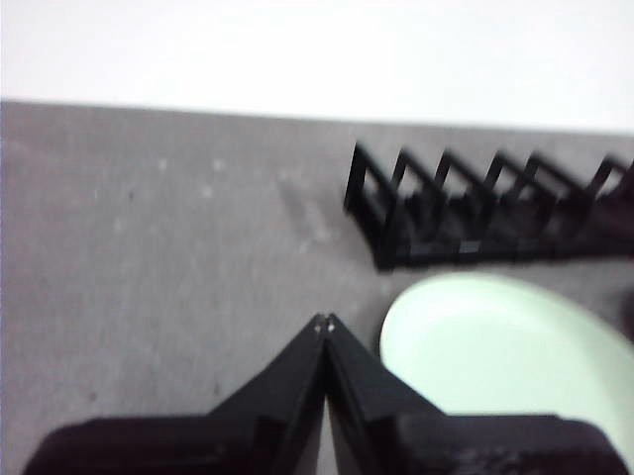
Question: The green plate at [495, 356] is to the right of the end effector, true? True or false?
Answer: True

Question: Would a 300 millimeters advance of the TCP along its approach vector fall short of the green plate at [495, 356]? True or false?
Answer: False

